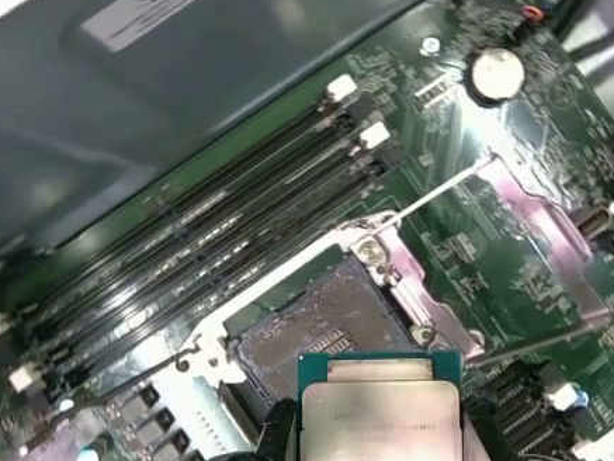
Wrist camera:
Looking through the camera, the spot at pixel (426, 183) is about 21.2 cm away.
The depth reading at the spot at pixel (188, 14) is 11.6 cm.
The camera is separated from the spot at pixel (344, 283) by 21.0 cm.
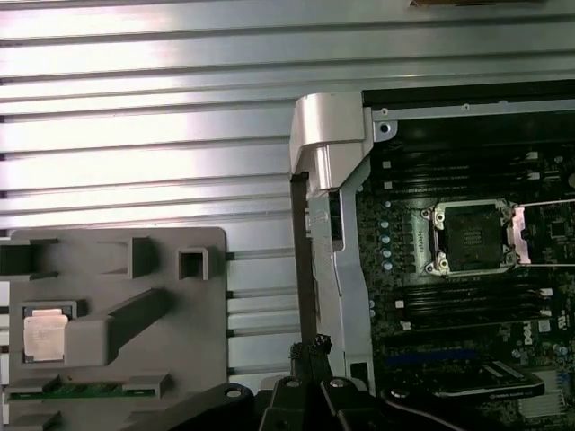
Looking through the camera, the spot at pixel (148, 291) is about 34.2 cm away.
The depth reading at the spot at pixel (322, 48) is 38.0 cm.
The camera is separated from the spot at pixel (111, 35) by 37.4 cm.
